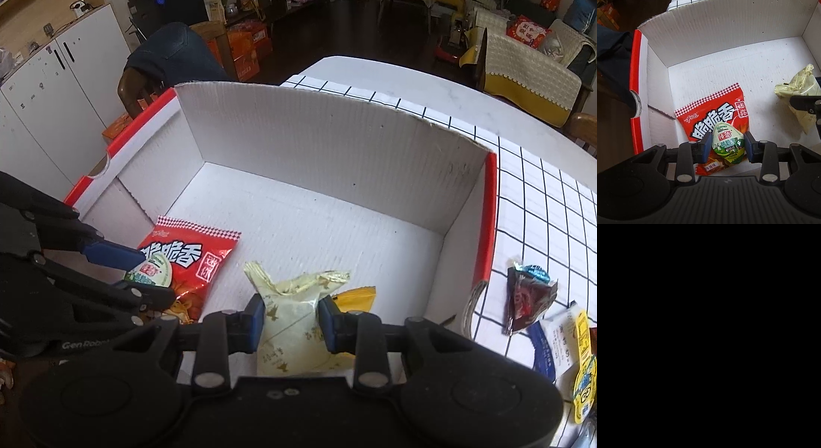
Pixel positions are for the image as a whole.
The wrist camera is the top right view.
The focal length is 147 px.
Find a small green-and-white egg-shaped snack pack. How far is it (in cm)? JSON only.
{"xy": [728, 147], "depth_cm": 13.9}
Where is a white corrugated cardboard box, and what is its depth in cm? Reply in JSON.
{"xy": [729, 27], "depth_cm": 19.9}
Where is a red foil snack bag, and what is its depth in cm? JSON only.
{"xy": [716, 115], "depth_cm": 18.4}
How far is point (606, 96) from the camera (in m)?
1.048
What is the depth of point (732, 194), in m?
0.050
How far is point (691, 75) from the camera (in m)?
0.235
